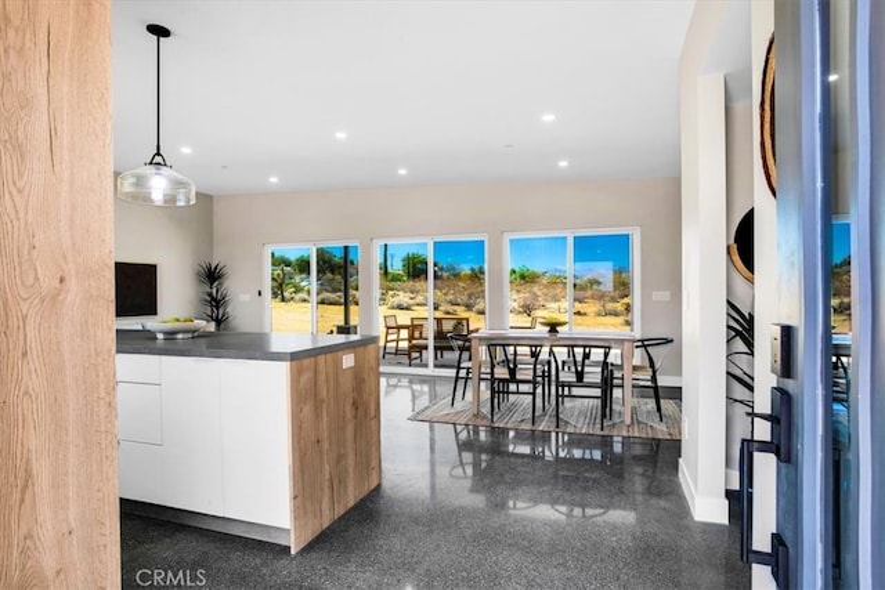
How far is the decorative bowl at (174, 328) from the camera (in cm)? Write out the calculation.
Edge pixels: (142, 327), (206, 325)
Actual span ≈ 38.8 cm
Span in the image = √((206 − 142)² + (327 − 325)²) = 64 px
Focal length ≈ 490 px
Distance from the camera = focal length × actual span ÷ span in the image = 490 × 38.8 ÷ 64 = 297.1 cm
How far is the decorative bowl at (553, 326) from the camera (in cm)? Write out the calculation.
Edge pixels: (540, 323), (567, 321)
Actual span ≈ 26.9 cm
Span in the image = √((567 − 540)² + (323 − 321)²) = 27 px
Distance from the camera = focal length × actual span ÷ span in the image = 490 × 26.9 ÷ 27 = 488.2 cm
